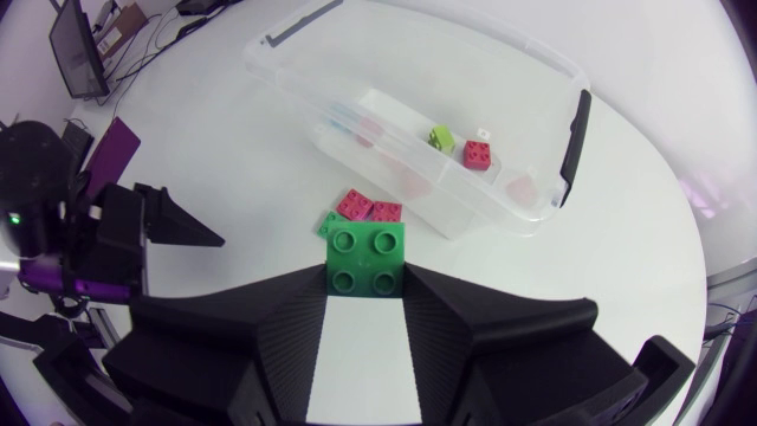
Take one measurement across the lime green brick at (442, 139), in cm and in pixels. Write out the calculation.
Actual size ≈ 3.8 cm
Edge pixels: (432, 129), (454, 151)
Size in the image = √((454 - 432)² + (151 - 129)²) = 31 px
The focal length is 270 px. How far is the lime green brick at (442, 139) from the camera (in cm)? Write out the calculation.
Depth = focal length × actual size / size in the image = 270 × 3.8 / 31 = 33.1 cm
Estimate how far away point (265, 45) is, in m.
0.214
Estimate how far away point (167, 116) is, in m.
0.430
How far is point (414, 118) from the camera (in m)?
0.371
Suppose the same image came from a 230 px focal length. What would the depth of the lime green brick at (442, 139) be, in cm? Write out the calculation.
Depth = focal length × actual size / size in the image = 230 × 3.8 / 31 = 28.2 cm
